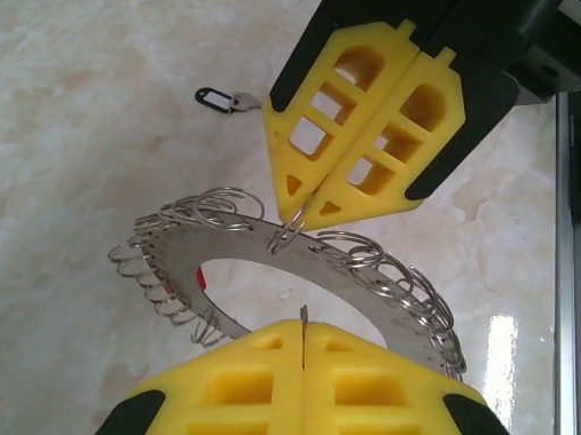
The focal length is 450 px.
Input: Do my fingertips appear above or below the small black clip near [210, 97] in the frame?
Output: Below.
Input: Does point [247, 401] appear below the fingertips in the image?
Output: Yes.
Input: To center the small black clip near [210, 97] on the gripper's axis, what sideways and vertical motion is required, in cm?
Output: Left 9.5 centimeters; down 5.1 centimeters.
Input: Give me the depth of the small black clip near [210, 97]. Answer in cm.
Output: Around 45.3 centimeters.
